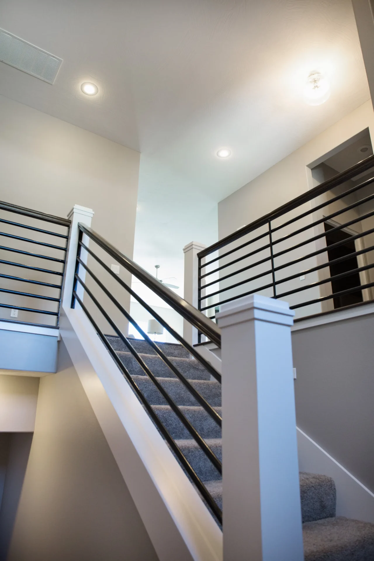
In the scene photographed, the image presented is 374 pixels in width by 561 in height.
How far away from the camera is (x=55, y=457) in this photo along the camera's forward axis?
2131 millimetres

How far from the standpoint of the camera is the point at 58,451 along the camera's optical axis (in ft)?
6.90

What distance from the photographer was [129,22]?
331 cm

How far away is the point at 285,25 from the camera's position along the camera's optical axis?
10.7 feet

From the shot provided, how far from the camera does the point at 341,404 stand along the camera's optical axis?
80.3 inches

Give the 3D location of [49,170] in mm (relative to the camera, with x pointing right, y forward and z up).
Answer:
(-1581, 4355, 1271)

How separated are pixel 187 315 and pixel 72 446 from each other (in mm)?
1172

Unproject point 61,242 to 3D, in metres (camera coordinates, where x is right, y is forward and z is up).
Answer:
(-1.41, 4.24, 0.43)

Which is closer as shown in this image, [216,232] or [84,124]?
[84,124]

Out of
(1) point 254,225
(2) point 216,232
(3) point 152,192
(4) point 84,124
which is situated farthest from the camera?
(2) point 216,232

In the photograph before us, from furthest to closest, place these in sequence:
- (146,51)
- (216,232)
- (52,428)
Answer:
(216,232) > (146,51) > (52,428)

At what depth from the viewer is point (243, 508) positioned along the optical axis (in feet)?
2.79

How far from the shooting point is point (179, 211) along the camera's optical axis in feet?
21.4

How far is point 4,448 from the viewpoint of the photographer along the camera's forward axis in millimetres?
3488

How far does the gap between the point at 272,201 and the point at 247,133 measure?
3.14 ft

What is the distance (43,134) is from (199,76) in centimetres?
191

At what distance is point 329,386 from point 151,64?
3.35 meters

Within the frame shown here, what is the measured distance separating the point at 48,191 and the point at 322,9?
10.4ft

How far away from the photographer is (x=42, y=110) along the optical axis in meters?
4.40

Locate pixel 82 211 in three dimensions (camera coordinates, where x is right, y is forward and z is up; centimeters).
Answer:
(-78, 282, 52)

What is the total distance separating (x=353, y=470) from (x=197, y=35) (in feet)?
11.7

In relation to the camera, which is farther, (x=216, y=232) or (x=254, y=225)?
(x=216, y=232)
